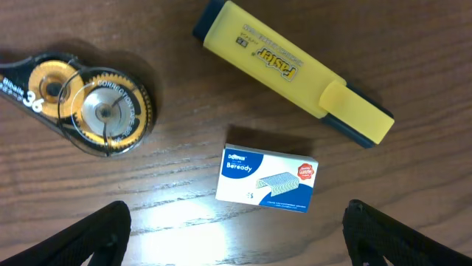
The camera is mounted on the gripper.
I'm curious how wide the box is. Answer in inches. Approximately 1.2 in
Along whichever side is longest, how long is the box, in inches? Approximately 2.0 in
